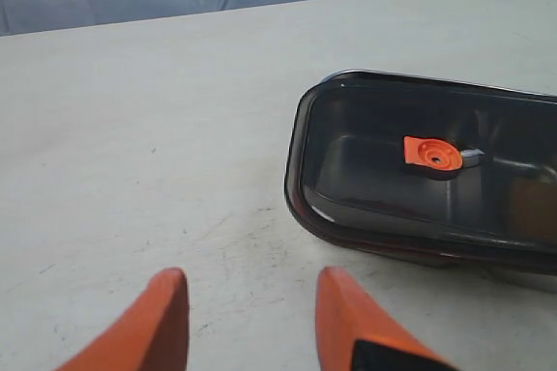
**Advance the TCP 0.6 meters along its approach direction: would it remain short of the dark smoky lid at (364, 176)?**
No.

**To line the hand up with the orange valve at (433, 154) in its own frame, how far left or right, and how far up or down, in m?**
Right: 0.150 meters, down: 0.045 meters.

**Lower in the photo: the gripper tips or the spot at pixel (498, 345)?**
The spot at pixel (498, 345).

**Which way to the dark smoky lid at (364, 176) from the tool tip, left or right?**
Right.

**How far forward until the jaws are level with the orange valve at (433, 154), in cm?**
About 26.9 centimeters.

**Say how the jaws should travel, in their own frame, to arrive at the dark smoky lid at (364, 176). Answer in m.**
Right: 0.098 meters, down: 0.068 meters, forward: 0.279 meters.

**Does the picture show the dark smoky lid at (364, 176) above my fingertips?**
Yes.

